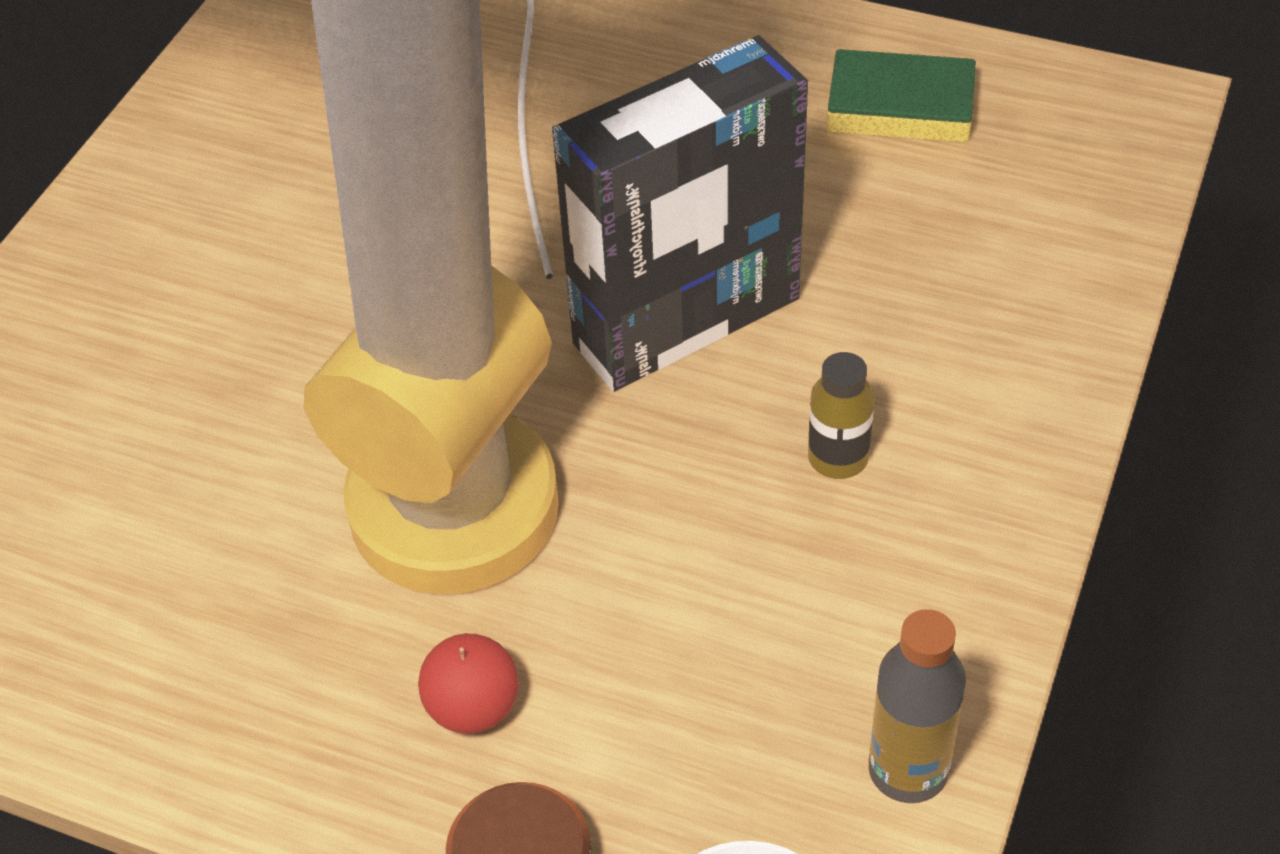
Input: Give me the range from the camera to the bottle @ 841,417.
Output: About 1.25 meters.
Input: What's the camera depth reading for the box @ 683,209?
Output: About 1.26 meters.
Input: Camera-to-sponge @ 901,95 range?
Output: About 1.51 meters.
Input: Is the point at 316,525 nearer than 0.6 meters to the camera or not? Reply YES or NO.
Output: NO.
Input: The point at 474,825 or the point at 120,347, which one's closer?
Output: The point at 474,825.
